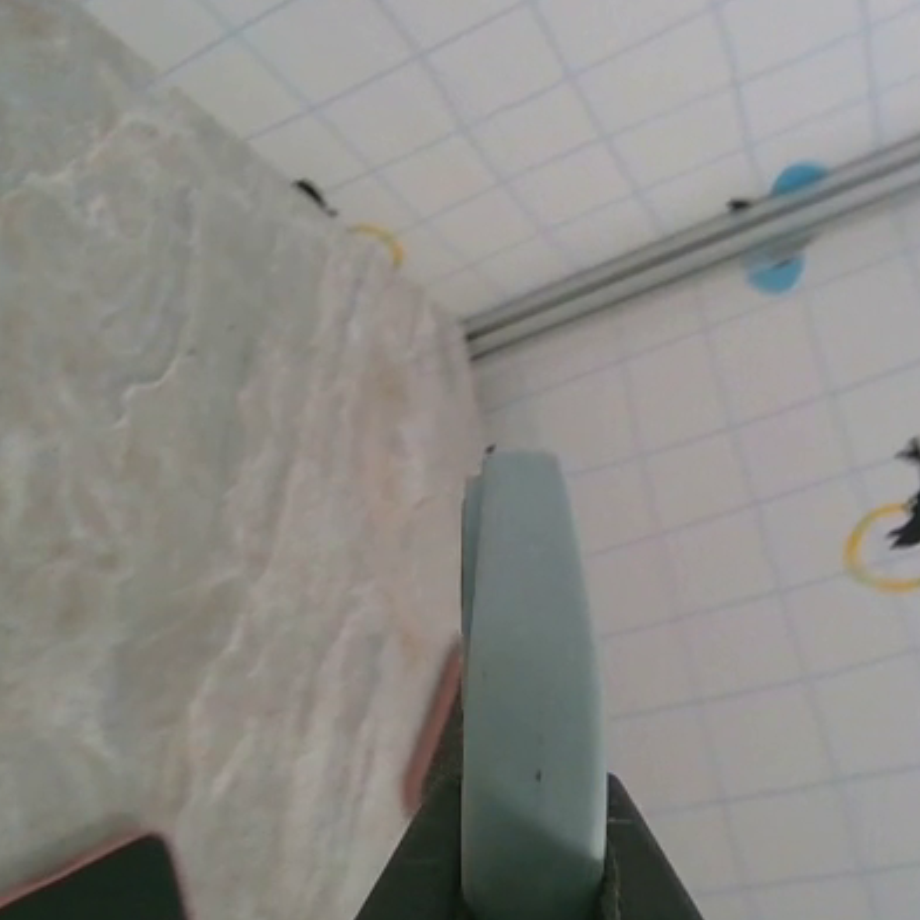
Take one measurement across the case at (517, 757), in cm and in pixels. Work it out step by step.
Physical span ≈ 1.2 cm
Opposite edges: (464, 757), (604, 758)
Apparent span = sqrt((604 - 464)^2 + (758 - 757)^2) = 140 px
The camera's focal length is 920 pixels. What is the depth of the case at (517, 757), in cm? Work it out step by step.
Depth = focal length * physical span / apparent span = 920 * 1.2 / 140 = 7.9 cm
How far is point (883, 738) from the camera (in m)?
0.672
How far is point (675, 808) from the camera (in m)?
0.722
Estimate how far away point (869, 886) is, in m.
0.656
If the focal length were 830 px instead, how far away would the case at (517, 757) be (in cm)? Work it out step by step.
Depth = focal length * physical span / apparent span = 830 * 1.2 / 140 = 7.1 cm
